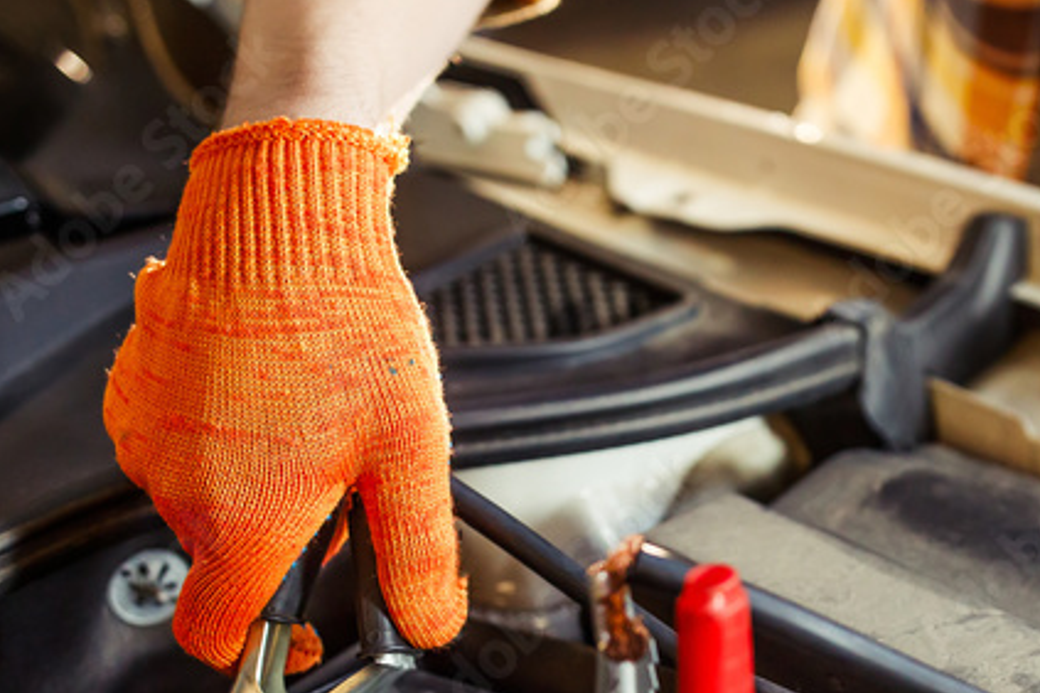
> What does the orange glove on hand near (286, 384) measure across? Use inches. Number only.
3.9
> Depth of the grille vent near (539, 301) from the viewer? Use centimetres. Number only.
80.9
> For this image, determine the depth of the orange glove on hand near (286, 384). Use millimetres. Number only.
656
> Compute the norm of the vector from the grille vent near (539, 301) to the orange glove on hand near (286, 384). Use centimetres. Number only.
16.9
